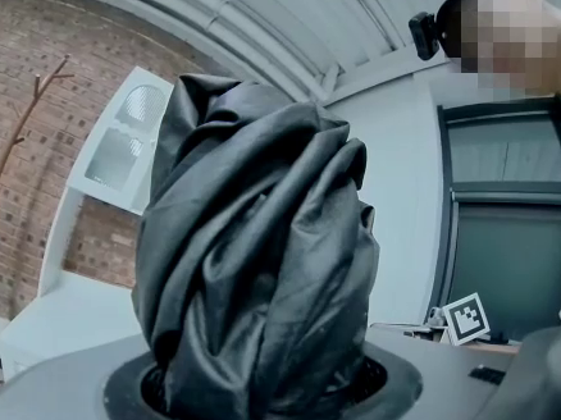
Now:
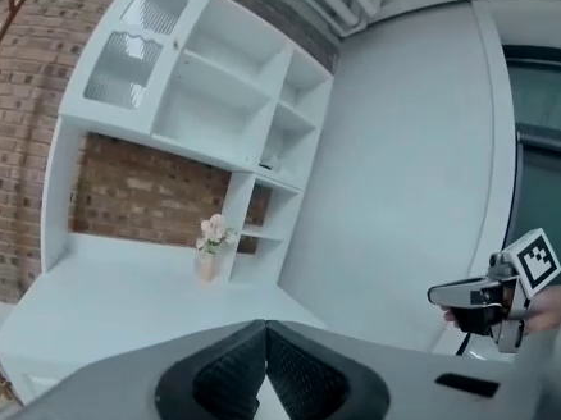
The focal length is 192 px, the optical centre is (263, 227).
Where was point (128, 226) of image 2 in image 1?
[108, 271]
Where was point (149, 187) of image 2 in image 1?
[128, 243]
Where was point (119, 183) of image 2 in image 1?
[105, 237]
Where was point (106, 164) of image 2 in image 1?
[97, 220]
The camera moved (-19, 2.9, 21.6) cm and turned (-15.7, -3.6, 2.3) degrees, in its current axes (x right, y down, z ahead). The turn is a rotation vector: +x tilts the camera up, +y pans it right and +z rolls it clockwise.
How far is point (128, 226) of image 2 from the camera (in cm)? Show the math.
In image 1: (108, 271)
Lens distortion: too large to triangulate
Estimated depth: about 81.9 cm
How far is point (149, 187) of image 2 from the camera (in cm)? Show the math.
In image 1: (128, 243)
Lens distortion: too large to triangulate
Estimated depth: about 82.9 cm
